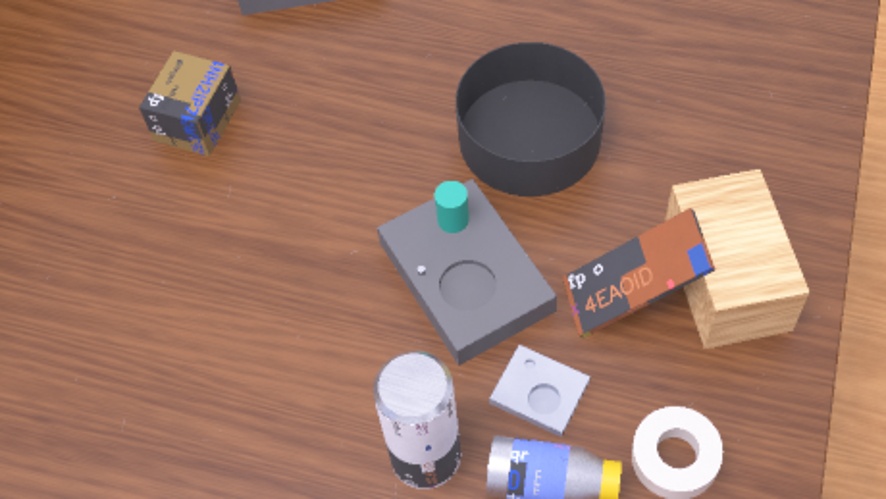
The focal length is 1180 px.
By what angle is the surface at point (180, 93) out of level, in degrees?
0
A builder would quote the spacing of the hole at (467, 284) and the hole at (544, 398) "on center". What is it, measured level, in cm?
11
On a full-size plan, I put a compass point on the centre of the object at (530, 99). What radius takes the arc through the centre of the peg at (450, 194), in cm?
12
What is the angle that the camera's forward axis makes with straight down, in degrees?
31
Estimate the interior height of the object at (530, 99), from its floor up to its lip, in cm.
5
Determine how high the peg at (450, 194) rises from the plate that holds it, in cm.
4
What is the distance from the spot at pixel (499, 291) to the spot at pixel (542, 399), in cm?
9
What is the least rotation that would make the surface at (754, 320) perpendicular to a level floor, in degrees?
0
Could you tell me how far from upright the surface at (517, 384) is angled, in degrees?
89
